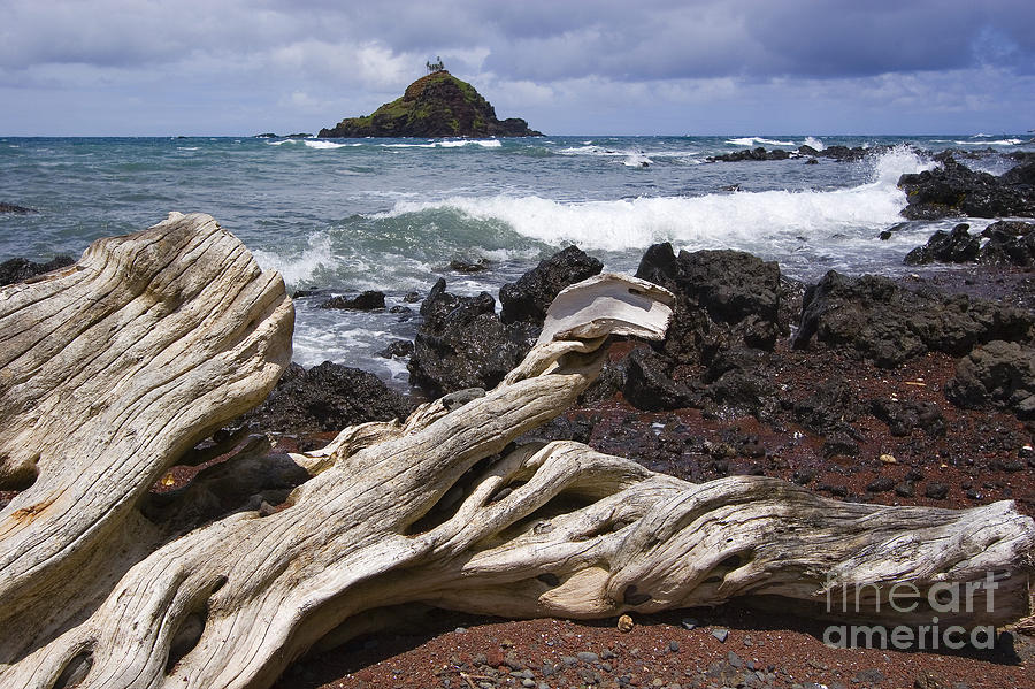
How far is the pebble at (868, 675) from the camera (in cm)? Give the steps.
Edges: (855, 675), (884, 677)
Real size ≈ 13.9 cm
Size in the image = √((884 - 855)² + (677 - 675)²) = 29 px
Focal length ≈ 780 px
Distance = focal length · real size / size in the image = 780 · 13.9 / 29 = 373.9 cm
